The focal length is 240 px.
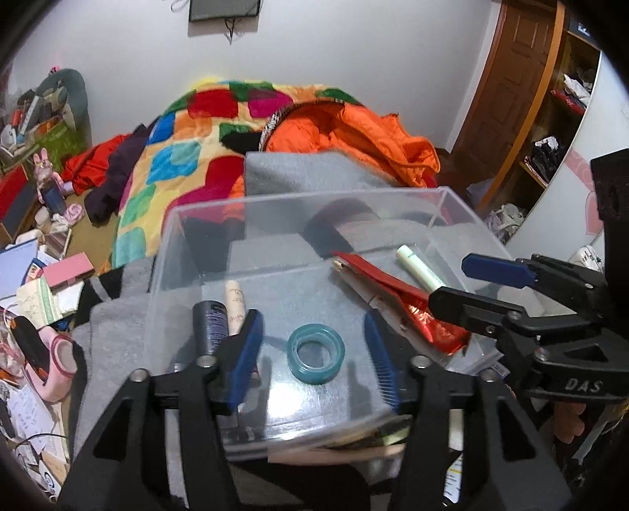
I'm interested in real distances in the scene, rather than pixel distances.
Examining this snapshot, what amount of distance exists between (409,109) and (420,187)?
176.0cm

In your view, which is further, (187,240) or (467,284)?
(467,284)

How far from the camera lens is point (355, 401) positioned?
0.144m

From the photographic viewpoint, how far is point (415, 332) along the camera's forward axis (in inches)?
6.15

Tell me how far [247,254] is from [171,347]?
0.356 feet

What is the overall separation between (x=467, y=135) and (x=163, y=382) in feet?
8.324

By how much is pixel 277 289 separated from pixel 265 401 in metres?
0.095

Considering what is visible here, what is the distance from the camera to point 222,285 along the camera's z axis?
20.1 cm

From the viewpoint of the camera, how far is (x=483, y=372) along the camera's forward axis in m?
0.063

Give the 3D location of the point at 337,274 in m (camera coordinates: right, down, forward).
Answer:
(0.020, 0.019, 0.221)

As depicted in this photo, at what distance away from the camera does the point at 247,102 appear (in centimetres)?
60.7

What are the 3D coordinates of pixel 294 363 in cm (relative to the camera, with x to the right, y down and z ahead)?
(-1.3, 7.2, 14.7)

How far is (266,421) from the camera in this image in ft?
0.423

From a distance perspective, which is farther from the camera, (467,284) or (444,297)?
(467,284)

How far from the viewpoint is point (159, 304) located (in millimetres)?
106

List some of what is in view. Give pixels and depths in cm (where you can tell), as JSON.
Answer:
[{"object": "dark bottle", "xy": [210, 326], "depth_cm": 14.7}, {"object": "teal tape roll", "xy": [316, 352], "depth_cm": 16.9}, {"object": "beige tube", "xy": [234, 300], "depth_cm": 17.6}, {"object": "clear plastic box", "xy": [444, 204]}]

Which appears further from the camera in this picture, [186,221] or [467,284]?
[467,284]

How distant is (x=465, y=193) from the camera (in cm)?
166.9
